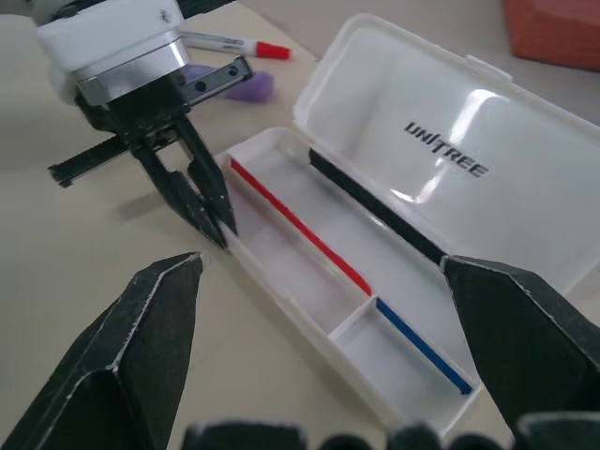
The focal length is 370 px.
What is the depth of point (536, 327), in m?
0.066
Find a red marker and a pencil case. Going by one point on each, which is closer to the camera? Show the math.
Red marker: pixel (230, 41), depth ≈ 34.9 cm
Pencil case: pixel (375, 234), depth ≈ 22.8 cm
Compare the depths: 22.8 < 34.9
Closer: pencil case
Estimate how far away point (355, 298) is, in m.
0.201
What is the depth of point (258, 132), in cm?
28.7
